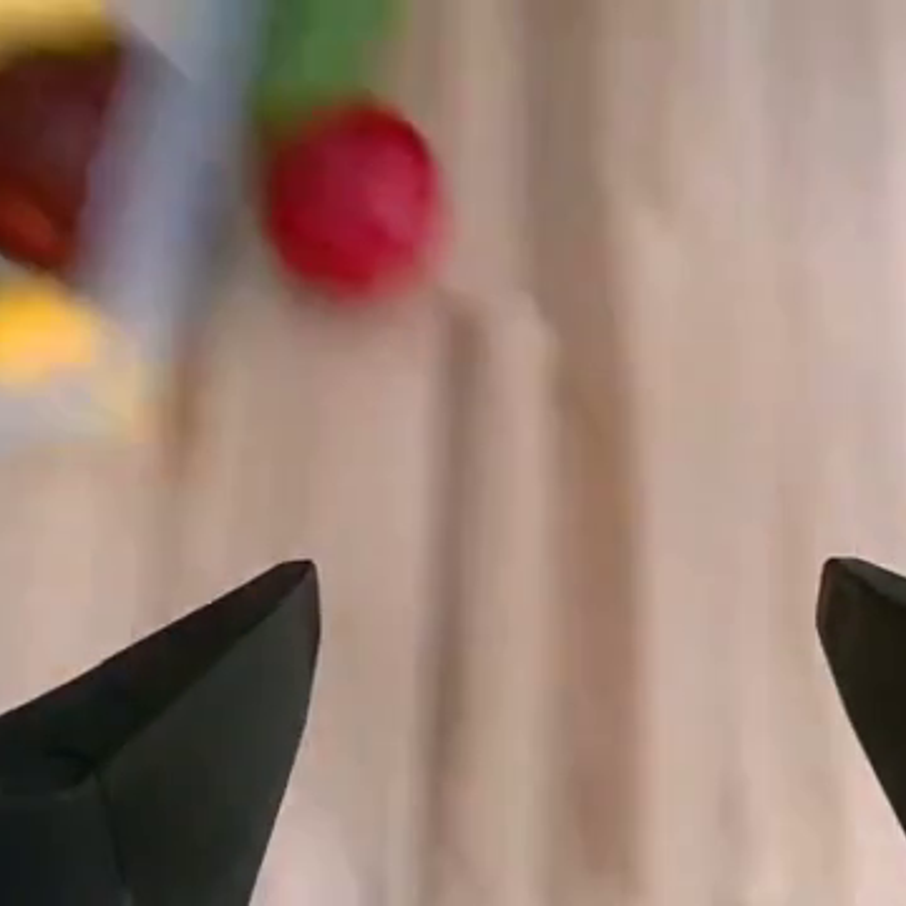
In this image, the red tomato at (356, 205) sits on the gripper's left.
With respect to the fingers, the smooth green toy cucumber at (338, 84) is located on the left.
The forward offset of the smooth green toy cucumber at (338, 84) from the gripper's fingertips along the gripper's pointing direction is 24.0 centimetres.
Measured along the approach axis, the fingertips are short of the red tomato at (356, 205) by 19.5 centimetres.
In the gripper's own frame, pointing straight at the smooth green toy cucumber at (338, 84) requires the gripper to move up.
